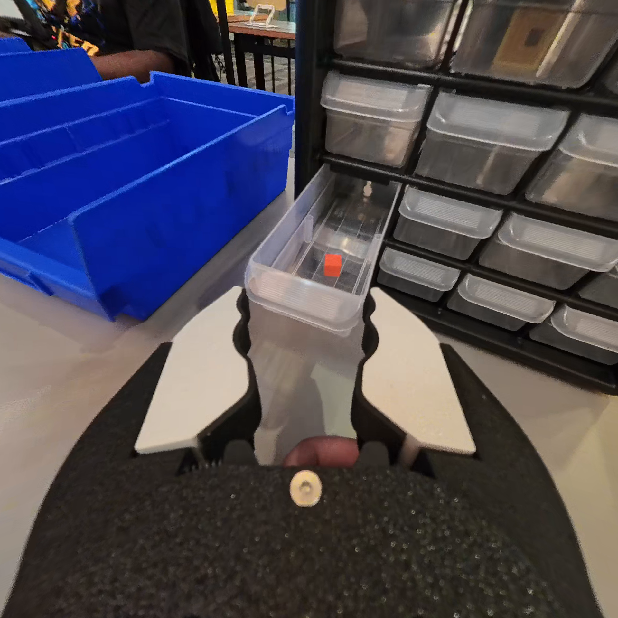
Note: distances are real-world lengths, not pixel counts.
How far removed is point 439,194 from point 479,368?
0.446 feet

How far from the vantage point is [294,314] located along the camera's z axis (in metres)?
0.118

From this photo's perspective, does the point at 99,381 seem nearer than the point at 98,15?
Yes

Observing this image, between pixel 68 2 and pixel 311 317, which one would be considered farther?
pixel 68 2

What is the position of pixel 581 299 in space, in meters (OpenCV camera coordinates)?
(0.171, -0.006, 0.163)

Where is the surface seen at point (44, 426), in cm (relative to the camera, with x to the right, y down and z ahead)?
(-16.5, 7.4, 16.2)

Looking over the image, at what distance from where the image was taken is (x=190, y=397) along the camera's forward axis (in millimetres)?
71

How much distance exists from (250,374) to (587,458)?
0.228 m

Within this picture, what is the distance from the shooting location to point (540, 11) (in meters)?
0.098

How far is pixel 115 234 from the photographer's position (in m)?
0.157

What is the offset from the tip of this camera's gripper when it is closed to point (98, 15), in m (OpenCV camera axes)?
(-0.628, -0.863, 0.629)

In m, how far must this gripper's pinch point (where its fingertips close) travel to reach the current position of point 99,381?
0.163

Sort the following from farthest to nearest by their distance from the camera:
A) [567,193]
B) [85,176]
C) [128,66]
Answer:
1. [128,66]
2. [85,176]
3. [567,193]

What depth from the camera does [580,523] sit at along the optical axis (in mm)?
144

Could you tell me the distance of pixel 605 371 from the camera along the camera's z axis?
0.604 ft

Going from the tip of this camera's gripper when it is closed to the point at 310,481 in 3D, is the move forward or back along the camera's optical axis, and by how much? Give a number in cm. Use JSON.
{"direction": "back", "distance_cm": 9.2}

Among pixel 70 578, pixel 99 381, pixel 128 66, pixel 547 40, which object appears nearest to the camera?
pixel 70 578

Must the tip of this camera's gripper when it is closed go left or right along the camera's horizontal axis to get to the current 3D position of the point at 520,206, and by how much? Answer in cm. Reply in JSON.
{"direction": "right", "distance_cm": 11.7}

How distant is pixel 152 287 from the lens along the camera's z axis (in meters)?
0.207

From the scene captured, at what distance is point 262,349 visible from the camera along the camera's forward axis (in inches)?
8.07

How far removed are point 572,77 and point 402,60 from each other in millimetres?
70

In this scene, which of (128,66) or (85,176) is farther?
(128,66)

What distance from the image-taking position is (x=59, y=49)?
54.2 cm

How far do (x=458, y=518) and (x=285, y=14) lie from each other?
320.9cm

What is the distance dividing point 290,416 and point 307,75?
198 millimetres

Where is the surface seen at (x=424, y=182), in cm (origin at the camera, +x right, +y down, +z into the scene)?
(6.9, -7.6, 15.6)

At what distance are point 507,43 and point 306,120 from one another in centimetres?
9.4
